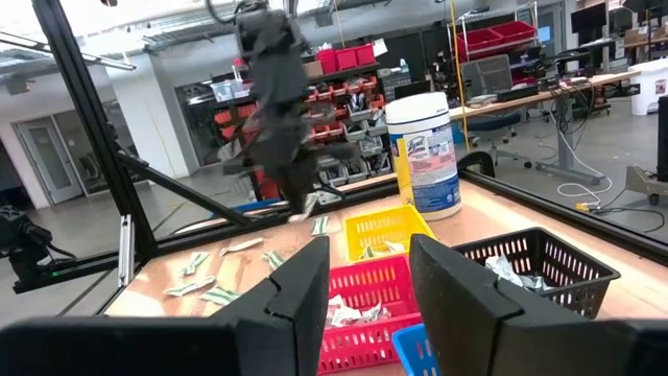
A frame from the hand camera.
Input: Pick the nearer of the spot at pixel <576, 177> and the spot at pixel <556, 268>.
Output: the spot at pixel <556, 268>
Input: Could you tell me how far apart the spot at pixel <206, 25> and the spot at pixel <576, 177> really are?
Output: 4.42m
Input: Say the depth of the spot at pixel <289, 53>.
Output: 0.37m
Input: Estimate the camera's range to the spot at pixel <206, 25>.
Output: 4.33m
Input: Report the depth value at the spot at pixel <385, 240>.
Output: 0.53m
